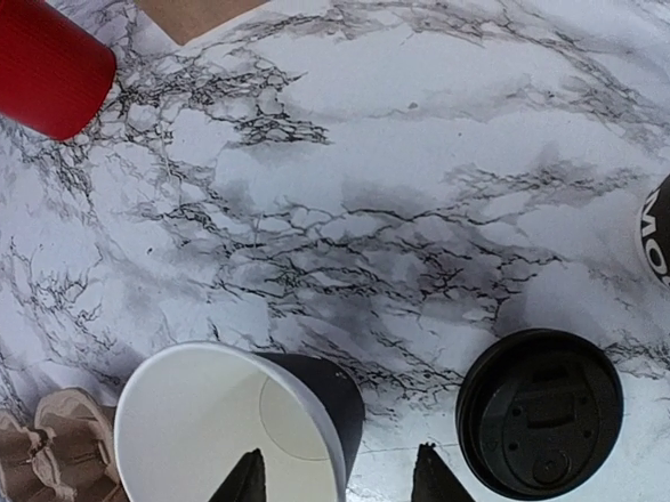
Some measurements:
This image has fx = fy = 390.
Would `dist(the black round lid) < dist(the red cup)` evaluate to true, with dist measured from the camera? Yes
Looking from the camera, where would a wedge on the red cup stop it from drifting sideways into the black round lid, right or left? Right
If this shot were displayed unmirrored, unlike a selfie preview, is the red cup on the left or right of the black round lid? Left
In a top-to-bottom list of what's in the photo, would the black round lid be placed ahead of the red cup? No
